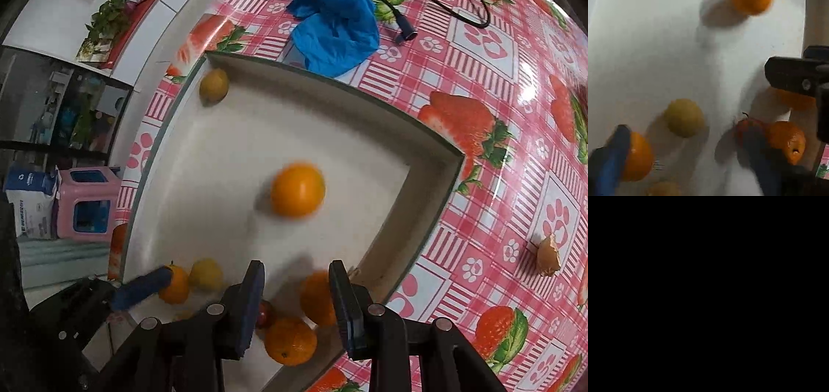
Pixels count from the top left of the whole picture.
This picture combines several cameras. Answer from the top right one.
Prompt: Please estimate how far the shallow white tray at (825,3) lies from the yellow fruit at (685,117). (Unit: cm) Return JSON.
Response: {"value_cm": 17.2}

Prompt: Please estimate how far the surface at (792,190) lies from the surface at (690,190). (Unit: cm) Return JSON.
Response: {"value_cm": 11.2}

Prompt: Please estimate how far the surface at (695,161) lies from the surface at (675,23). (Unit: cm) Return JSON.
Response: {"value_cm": 10.9}

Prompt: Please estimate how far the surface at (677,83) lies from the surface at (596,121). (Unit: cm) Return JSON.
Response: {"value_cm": 7.1}

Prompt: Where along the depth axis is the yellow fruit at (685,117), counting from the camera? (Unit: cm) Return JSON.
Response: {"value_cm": 13.8}

